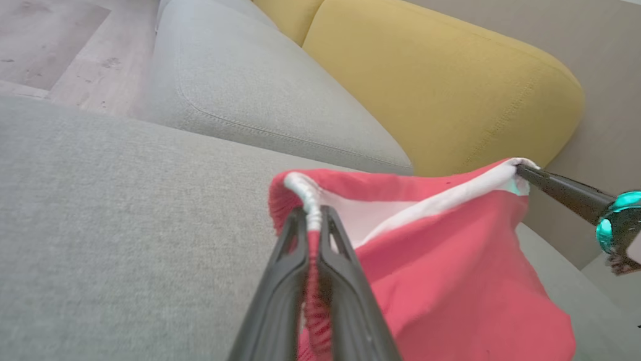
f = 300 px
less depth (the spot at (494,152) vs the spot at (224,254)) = the spot at (224,254)
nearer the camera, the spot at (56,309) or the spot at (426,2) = the spot at (56,309)
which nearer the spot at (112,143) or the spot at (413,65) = the spot at (112,143)
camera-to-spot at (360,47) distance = 1103 mm
